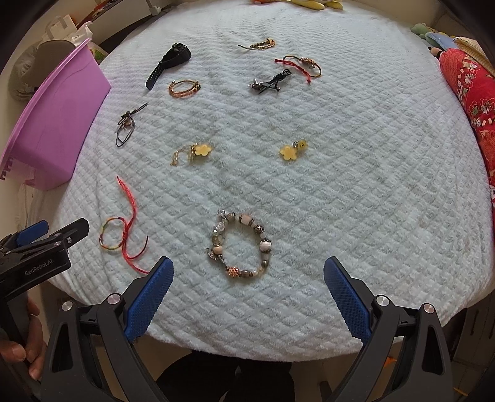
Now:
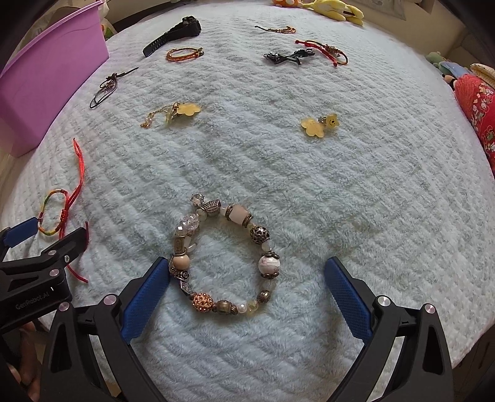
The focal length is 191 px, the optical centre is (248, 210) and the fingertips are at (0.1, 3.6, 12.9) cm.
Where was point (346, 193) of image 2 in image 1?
[310, 197]
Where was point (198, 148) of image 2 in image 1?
[215, 180]
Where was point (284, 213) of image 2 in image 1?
[271, 215]
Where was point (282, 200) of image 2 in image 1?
[269, 208]
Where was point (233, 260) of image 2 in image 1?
[246, 245]
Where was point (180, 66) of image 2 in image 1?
[184, 103]
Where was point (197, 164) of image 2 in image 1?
[217, 191]
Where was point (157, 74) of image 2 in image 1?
[167, 112]
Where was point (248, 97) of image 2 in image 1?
[242, 134]
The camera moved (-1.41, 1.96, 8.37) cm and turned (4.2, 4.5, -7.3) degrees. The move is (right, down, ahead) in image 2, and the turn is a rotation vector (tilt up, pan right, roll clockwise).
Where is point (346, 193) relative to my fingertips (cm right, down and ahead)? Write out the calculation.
Match in image 1: (310, 197)
Lens distortion: too large to triangulate
Depth ≈ 11.5 cm
Right of the camera ≈ 6.5 cm
Down from the camera ≈ -1.2 cm
From the fingertips = (right, down, depth) − fingertips = (6.5, -1.2, 11.5) − (0.1, 3.6, 12.9) = (6.4, -4.8, -1.4) cm
Would the fingertips close on that exact spot? no
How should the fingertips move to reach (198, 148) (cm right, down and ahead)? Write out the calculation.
Match in image 1: (215, 180)
Lens distortion: small
Corrected for the turn = (215, 180) rotated by (-4.2, -4.5, 7.3) degrees = (203, 189)
Parallax in y = 189 − 148 = 41 px
Pixels from centre = 189 − 210 = -21 px
Depth = (focal length × move down − pixels from centre × move ahead) / parallax = (191 × 1.96 − (-21) × 8.37) / 41 = (374.36 − (-175.77)) / 41 = 550.13 / 41 = 13.4 cm
Right of the camera ≈ -3.8 cm
Down from the camera ≈ -4.6 cm
From the fingertips = (right, down, depth) − fingertips = (-3.8, -4.6, 13.4) − (0.1, 3.6, 12.9) = (-3.9, -8.2, 0.5) cm
Would the fingertips close on that exact spot? no
